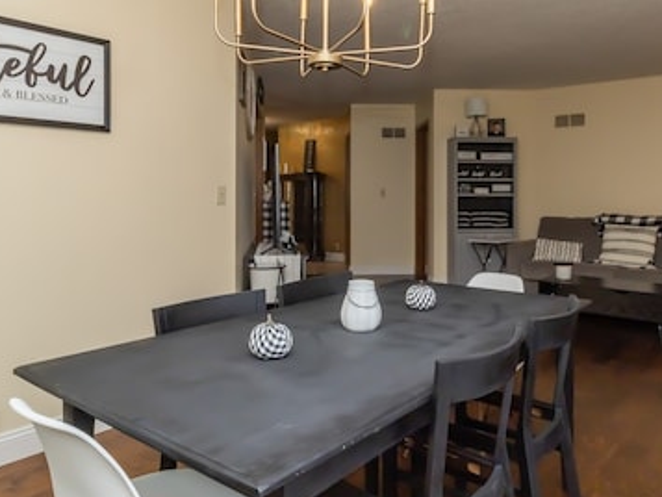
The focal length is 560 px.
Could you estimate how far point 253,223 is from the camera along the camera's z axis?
191 inches

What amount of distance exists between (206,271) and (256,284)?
0.91 m

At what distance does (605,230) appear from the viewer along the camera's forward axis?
5348mm

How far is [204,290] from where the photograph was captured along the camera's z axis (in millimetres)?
3109

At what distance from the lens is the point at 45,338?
2.48 metres

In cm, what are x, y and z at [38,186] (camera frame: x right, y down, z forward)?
(-124, -27, 240)

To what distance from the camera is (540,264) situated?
524 centimetres

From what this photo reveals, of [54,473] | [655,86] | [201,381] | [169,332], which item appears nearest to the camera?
[54,473]

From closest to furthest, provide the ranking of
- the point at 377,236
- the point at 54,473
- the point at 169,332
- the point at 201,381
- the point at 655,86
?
the point at 54,473
the point at 201,381
the point at 169,332
the point at 655,86
the point at 377,236

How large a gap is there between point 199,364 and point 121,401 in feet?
0.85

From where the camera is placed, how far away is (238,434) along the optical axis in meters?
1.04

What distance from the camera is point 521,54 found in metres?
4.54

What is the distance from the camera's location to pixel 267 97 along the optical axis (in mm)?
6738

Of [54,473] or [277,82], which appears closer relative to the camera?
[54,473]

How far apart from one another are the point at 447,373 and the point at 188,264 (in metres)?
2.08

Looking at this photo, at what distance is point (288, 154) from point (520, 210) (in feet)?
14.8

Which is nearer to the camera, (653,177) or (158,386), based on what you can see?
(158,386)

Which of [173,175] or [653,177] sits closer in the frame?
[173,175]

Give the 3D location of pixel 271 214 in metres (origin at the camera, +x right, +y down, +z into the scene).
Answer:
(-0.55, -0.33, 5.27)

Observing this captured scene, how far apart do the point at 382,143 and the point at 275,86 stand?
1688 millimetres

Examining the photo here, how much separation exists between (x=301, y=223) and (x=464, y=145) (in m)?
3.63

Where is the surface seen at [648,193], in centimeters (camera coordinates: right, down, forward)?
(314, -55, 548)

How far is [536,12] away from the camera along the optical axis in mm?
3462
